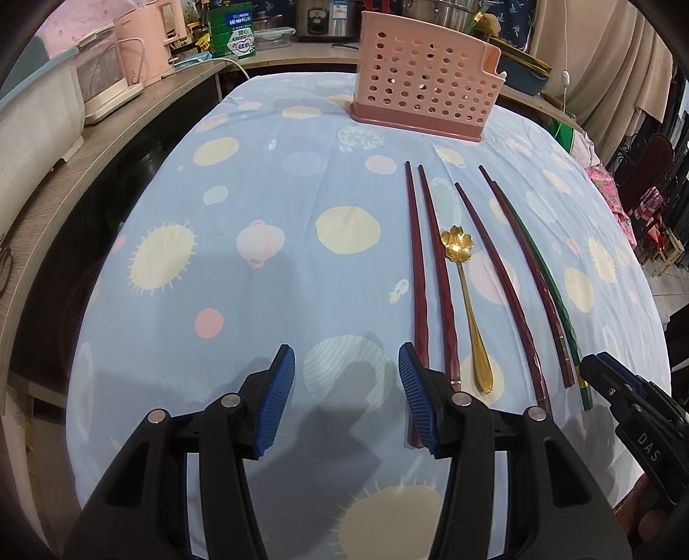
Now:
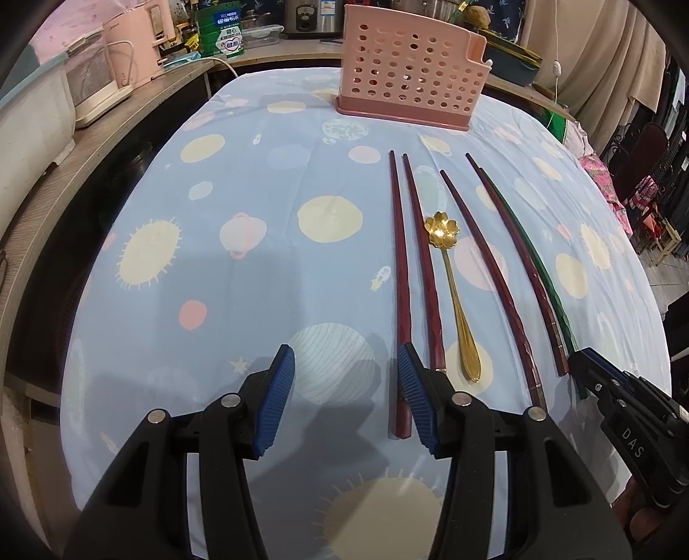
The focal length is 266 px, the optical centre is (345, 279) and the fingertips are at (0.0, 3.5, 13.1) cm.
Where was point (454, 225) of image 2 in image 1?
[469, 239]
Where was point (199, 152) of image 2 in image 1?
[213, 155]
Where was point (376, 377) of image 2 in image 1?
[394, 389]
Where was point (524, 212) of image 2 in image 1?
[534, 225]
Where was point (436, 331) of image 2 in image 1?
[451, 344]
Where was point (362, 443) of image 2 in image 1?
[372, 449]
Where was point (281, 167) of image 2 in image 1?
[297, 175]
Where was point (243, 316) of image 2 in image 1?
[261, 327]
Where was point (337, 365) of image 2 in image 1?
[356, 376]
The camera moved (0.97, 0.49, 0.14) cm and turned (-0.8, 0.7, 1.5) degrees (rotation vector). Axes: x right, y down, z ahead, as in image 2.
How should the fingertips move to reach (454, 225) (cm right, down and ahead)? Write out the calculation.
Same point in image 1: (469, 239)
Lens distortion: too large to triangulate
Depth by eye ~ 18.2 cm
Right of the camera ~ 8.0 cm
Down from the camera ~ -4.0 cm
Offset = (right, down, depth) - fingertips = (8.0, -4.0, 18.2) - (0.0, 3.5, 13.1) = (8.0, -7.5, 5.1) cm
Between the fingers? no
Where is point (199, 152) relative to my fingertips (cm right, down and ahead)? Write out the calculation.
Same point in image 1: (213, 155)
Lens distortion: too large to triangulate
Depth by eye ~ 22.8 cm
Right of the camera ~ -15.6 cm
Down from the camera ~ -13.6 cm
Offset = (right, down, depth) - fingertips = (-15.6, -13.6, 22.8) - (0.0, 3.5, 13.1) = (-15.6, -17.1, 9.7) cm
Between the fingers? no
